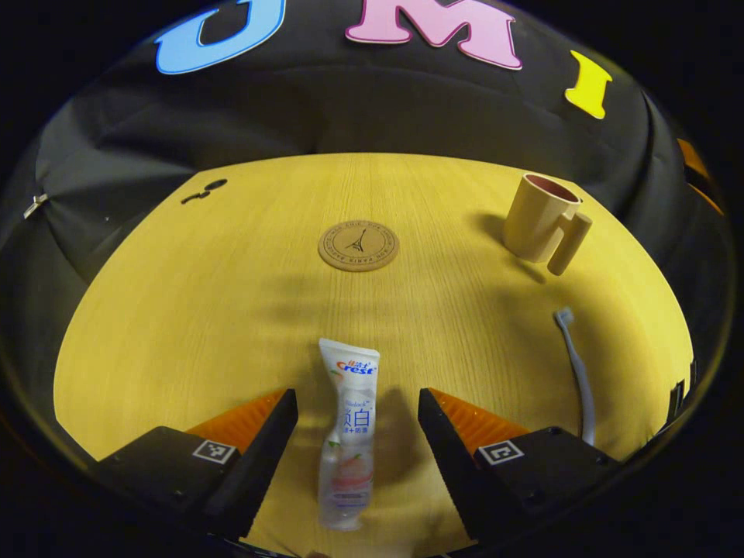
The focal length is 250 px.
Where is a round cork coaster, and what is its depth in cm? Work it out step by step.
Location: (358, 242)
Endpoints: (319, 245), (397, 245)
Apparent size = 397 - 319 = 78 px
Actual size: about 8.9 cm
Distance = focal length * actual size / apparent size = 250 * 8.9 / 78 = 28.5 cm
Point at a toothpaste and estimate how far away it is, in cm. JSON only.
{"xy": [351, 361], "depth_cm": 15.2}
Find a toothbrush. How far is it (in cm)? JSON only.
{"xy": [562, 316], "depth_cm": 20.2}
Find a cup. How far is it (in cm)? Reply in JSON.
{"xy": [544, 229], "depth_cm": 22.3}
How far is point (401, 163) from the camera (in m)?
0.459
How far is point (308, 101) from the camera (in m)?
0.361
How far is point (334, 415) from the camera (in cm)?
15.5
